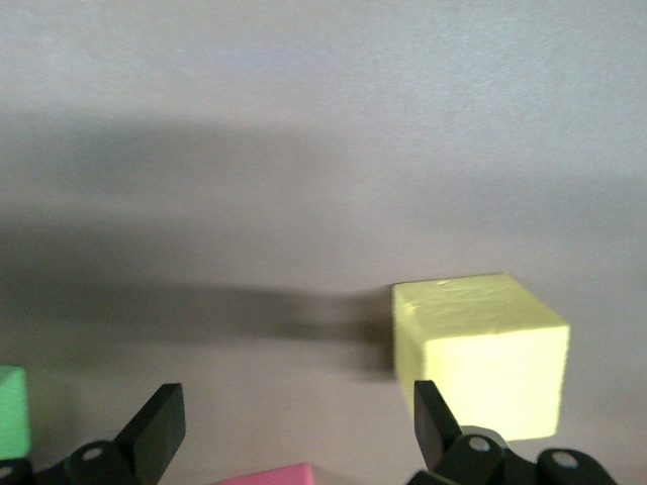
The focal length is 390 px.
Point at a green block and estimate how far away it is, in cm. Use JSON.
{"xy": [18, 411], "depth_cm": 22.8}
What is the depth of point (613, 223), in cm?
21.1
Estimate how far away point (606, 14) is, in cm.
17.9
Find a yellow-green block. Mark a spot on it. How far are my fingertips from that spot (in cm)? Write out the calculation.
Where the fingertips would meet: at (300, 386), depth ~ 16.4 cm
Yellow-green block: at (477, 335), depth ~ 17.1 cm
Forward = object depth - fingertip depth = 17.1 - 16.4 = 0.7 cm
Right of the fingertips ~ 7.7 cm
Down from the fingertips ~ -1.9 cm
Distance = sqrt(forward**2 + right**2 + down**2) = sqrt(0.7**2 + 7.7**2 + (-1.9)**2) = 8.0 cm
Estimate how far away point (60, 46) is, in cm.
17.3
